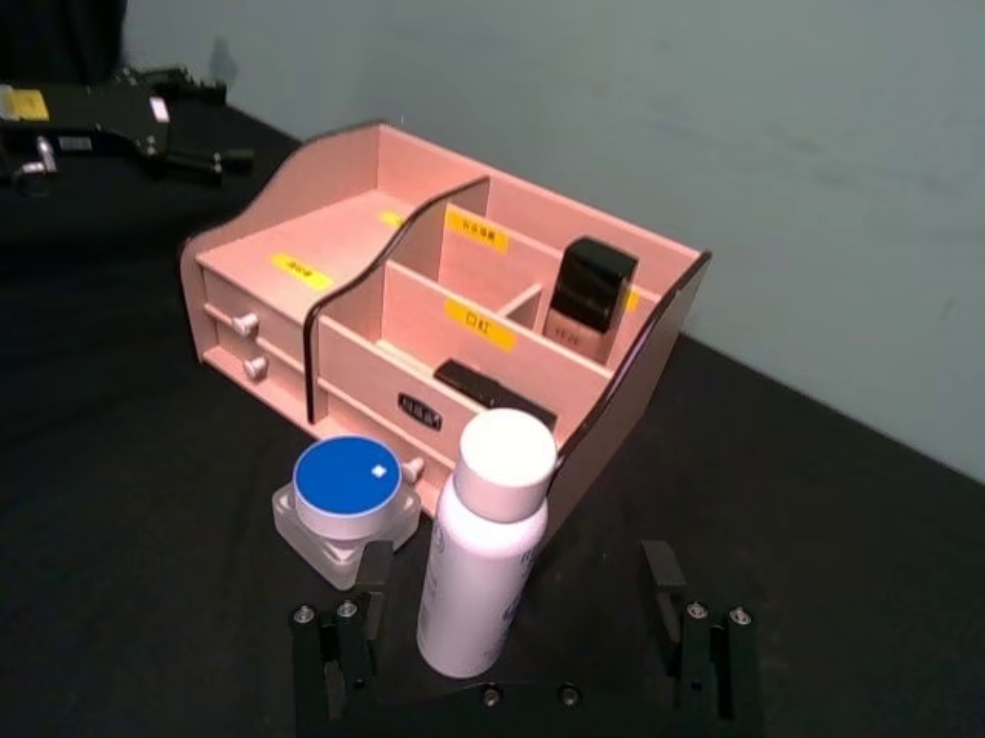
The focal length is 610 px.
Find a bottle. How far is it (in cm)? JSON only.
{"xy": [490, 518], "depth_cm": 21.8}
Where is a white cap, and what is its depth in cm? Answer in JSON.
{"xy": [508, 452], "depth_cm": 21.3}
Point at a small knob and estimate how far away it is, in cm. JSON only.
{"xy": [243, 323], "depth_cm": 37.6}
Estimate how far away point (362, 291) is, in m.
0.370
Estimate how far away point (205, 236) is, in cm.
38.8
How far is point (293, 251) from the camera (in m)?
0.410
